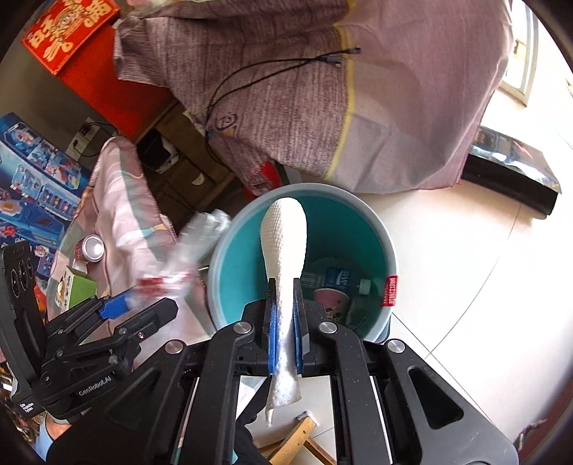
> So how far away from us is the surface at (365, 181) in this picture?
Approximately 39 centimeters
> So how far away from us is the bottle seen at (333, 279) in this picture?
Approximately 41 centimeters
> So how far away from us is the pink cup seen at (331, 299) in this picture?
Approximately 39 centimeters
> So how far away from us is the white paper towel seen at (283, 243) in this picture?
Approximately 12 centimeters
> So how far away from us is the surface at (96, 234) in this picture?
Approximately 35 centimeters
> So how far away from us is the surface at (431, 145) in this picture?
Approximately 32 centimeters
